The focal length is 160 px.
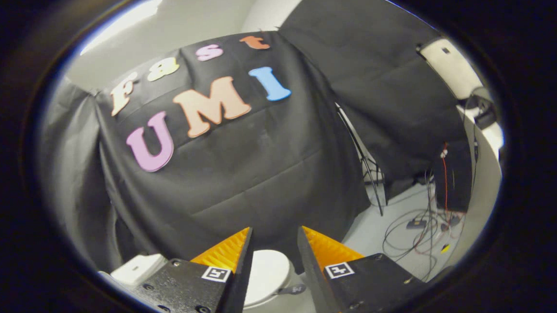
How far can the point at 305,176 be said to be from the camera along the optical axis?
76.3 cm

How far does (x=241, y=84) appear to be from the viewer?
77.9 centimetres

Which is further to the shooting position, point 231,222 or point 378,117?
point 378,117

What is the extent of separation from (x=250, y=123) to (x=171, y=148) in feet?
1.450

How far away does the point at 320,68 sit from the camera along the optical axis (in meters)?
0.896

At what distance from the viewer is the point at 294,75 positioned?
2.773ft

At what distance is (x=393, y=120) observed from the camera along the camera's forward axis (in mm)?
738

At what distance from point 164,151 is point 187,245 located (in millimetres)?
596

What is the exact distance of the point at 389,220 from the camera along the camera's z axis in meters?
0.610

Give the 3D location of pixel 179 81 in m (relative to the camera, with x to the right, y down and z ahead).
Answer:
(-0.610, -0.542, 0.705)

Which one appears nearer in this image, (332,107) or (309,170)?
(309,170)

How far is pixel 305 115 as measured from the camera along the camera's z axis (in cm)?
80.4

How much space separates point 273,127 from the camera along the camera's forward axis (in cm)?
78.0

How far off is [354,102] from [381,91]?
212mm

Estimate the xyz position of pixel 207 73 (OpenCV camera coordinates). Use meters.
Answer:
(-0.430, -0.586, 0.746)

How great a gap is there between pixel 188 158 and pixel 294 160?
20.56 inches

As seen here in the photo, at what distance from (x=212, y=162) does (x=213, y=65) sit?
710 mm

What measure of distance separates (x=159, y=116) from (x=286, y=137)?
74.3 centimetres

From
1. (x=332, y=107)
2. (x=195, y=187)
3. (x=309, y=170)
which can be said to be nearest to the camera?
(x=195, y=187)

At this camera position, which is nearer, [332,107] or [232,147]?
[232,147]

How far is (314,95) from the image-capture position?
2.804 feet

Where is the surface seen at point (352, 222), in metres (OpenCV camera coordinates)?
(0.462, 0.471, 0.809)

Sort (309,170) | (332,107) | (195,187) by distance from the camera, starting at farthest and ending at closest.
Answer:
(332,107), (309,170), (195,187)
